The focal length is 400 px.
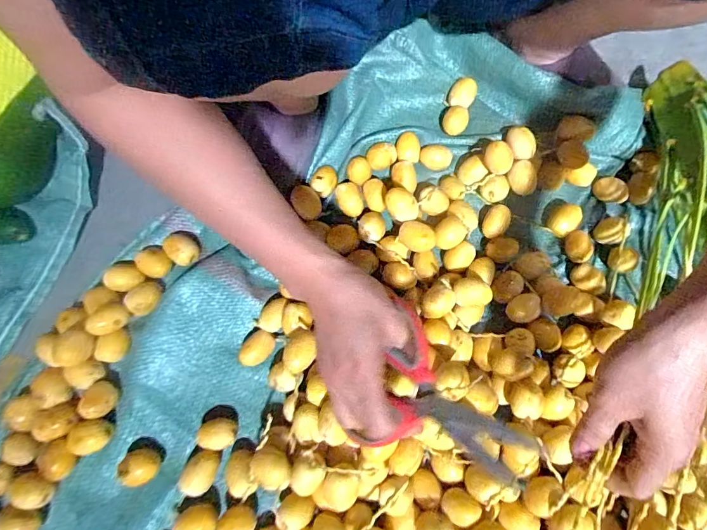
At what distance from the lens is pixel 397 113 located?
1.659 feet

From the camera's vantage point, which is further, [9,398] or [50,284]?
[50,284]

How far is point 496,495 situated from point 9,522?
1.463ft

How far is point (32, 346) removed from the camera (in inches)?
18.32

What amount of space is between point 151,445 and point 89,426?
59 mm

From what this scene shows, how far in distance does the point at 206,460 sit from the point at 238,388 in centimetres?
7.2

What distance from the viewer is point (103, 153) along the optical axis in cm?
52.7

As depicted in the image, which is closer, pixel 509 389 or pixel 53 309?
pixel 509 389

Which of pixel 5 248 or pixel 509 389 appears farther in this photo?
pixel 5 248

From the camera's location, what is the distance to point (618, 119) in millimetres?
444

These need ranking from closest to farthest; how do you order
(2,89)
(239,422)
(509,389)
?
(509,389) < (239,422) < (2,89)

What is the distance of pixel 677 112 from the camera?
0.440 meters

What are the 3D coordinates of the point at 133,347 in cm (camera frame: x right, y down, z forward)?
(-22.9, 8.7, 44.1)

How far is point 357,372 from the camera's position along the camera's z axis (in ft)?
0.921

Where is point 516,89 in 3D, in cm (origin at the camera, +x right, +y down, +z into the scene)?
(20.5, -21.9, 47.9)

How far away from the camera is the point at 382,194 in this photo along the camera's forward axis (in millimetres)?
477

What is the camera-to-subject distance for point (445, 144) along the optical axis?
1.620 ft

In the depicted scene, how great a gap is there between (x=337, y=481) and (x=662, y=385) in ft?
0.880

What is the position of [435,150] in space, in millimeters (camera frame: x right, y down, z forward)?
(106, -145, 495)

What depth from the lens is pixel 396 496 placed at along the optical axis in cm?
35.1

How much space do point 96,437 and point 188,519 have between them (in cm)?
12.2

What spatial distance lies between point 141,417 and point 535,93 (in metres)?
0.572

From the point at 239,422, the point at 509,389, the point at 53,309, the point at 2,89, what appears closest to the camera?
the point at 509,389
